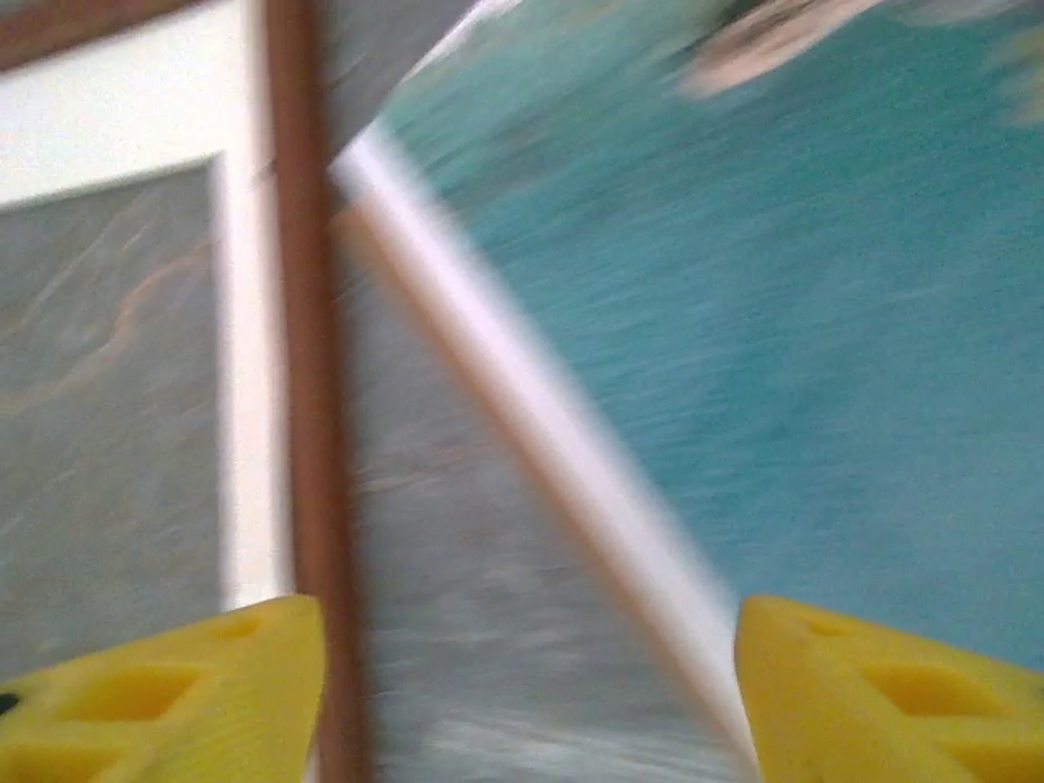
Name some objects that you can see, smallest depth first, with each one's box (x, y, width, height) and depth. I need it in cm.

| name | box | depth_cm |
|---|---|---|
| teal canvas painting | [382, 0, 662, 667] | 15.9 |
| brown wooden picture frame | [0, 0, 374, 783] | 20.2 |

